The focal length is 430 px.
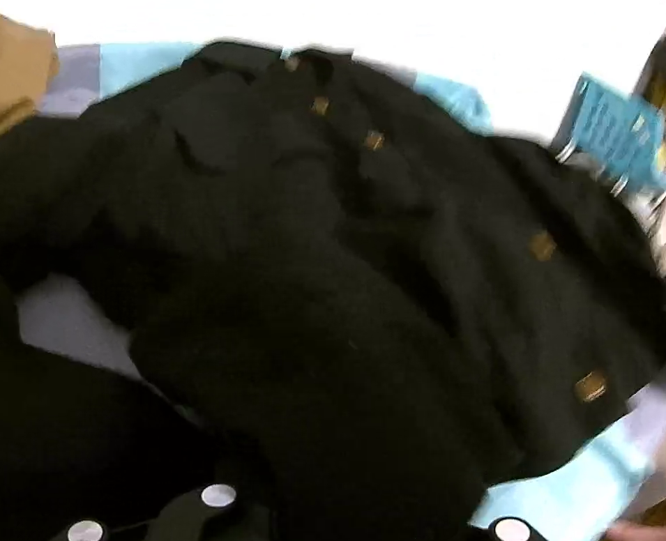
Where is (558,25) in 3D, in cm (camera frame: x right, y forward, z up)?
(42.5, 61.1, 45.3)

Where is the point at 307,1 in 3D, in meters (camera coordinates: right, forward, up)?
(-0.020, 0.423, 0.313)

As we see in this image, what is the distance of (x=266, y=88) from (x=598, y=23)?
76.9cm

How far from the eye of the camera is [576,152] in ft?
2.696

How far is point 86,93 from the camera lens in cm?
34.5

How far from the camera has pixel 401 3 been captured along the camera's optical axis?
18.63 inches

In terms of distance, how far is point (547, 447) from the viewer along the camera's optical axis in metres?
0.150

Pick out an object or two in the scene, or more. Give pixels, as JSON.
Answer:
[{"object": "jacket", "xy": [293, 272]}]

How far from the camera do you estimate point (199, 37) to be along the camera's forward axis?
15.66 inches

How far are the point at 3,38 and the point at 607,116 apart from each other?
38.38 inches

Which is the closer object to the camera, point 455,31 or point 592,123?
point 455,31

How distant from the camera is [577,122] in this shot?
2.607ft

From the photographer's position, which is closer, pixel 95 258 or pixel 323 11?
pixel 95 258

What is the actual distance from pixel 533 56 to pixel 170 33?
60.9 centimetres

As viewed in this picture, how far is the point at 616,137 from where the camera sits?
724mm

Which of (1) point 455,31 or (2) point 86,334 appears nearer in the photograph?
(2) point 86,334

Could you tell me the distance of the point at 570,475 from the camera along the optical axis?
17.6cm

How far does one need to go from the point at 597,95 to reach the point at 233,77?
79.1 cm
